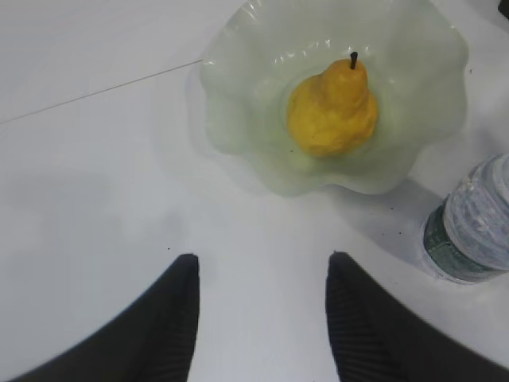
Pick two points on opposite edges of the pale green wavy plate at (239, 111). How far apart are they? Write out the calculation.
Physical size: about 20.7 cm
Edges: (205, 97), (465, 97)
Apparent size = 465 - 205 = 260 px
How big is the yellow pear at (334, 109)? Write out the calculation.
Physical size: about 7.1 cm
Edges: (289, 133), (370, 92)
Apparent size = sqrt((370 - 289)^2 + (133 - 92)^2) = 91 px
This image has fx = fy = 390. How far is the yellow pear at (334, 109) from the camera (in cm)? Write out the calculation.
Distance = focal length * physical size / apparent size = 390 * 7.1 / 91 = 30.4 cm
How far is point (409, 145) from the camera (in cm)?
30.7
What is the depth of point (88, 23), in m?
0.476
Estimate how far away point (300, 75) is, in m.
0.393
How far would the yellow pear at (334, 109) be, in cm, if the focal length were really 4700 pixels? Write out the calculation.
Distance = focal length * physical size / apparent size = 4700 * 7.1 / 91 = 366.7 cm
